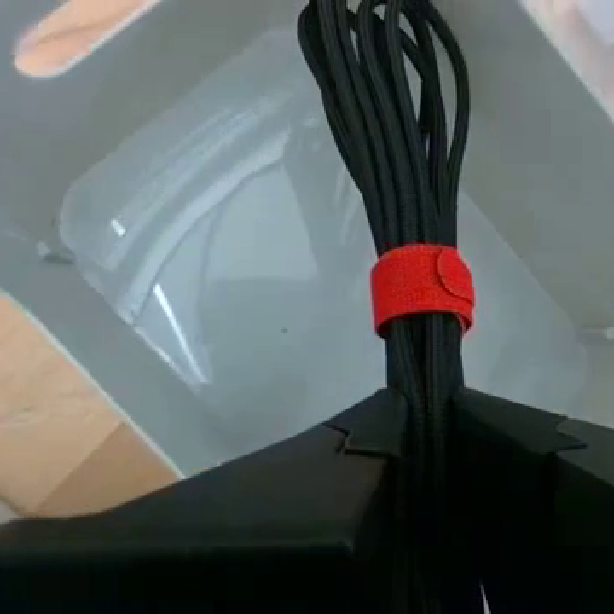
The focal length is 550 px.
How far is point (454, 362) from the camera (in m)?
0.101
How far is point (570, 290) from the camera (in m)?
0.204
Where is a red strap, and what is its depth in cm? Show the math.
Position in the image: (423, 290)
Opposite edges: (372, 290), (473, 286)
Apparent size = sqrt((473 - 372)**2 + (290 - 286)**2) = 101 px
True size ~ 1.9 cm
Distance = focal length * true size / apparent size = 550 * 1.9 / 101 = 10.3 cm
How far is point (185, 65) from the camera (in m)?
0.176
